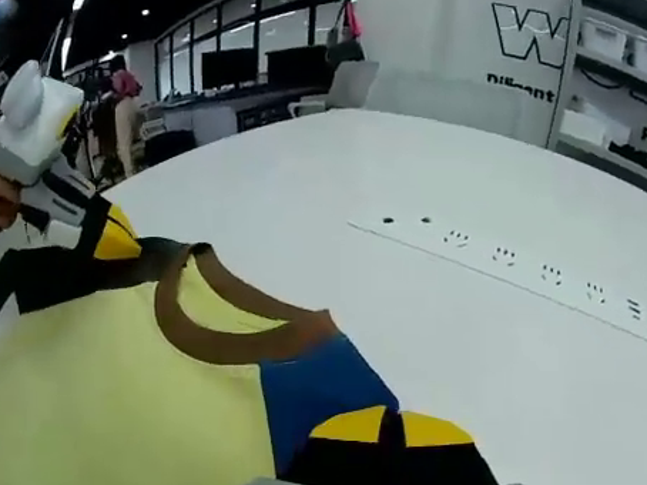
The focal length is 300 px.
Question: Judge whether the point at 563,297 lies more than 400 mm away from the camera.
Answer: No

Question: Of the two, the point at 299,431 and the point at 374,30, which is closest to the camera?
Answer: The point at 299,431

Question: I need to know if the point at 171,364 is closer than 290 mm to the camera.
Answer: Yes

Question: Need the farther of the point at 352,54 and the point at 288,350 from the camera.
Answer: The point at 352,54

Question: How far back from the lens is the point at 359,20 (millimetres)?
Answer: 1958 mm

Question: Any idea how far the point at 171,364 is from the point at 288,350 (millimetres)?
Answer: 68 mm

